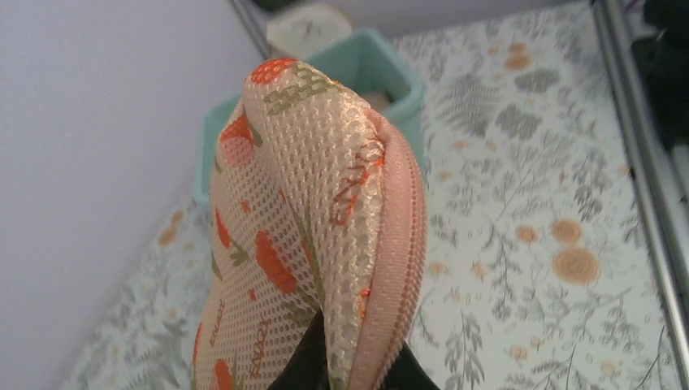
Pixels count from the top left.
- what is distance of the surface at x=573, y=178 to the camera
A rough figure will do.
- 41 cm.
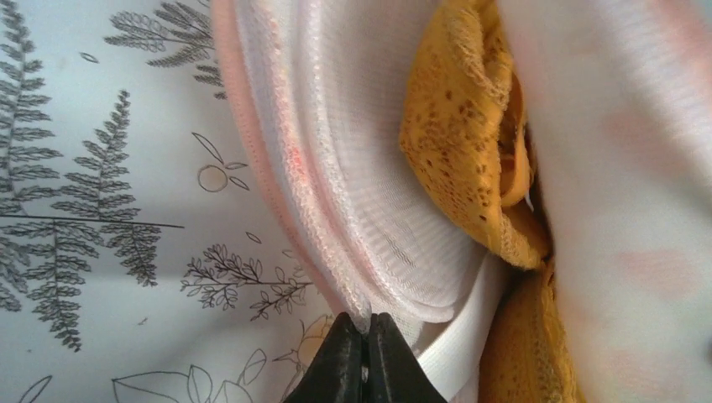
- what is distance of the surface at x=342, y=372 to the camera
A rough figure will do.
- 6 cm.
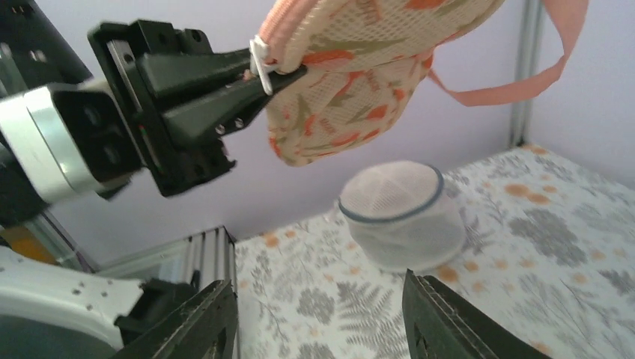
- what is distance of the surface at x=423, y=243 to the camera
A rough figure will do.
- 46 cm.
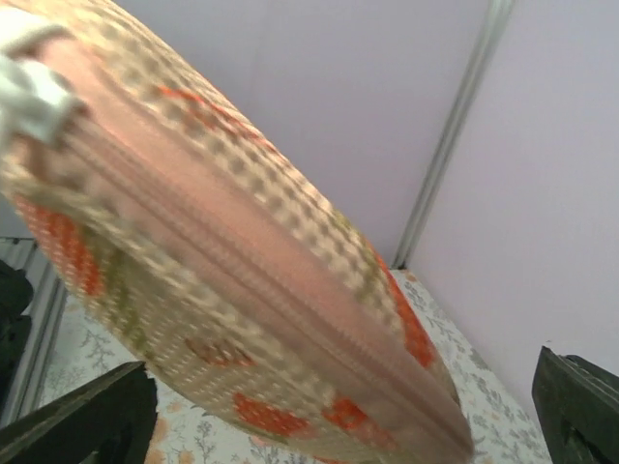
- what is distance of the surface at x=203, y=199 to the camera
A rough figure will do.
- 7 cm.
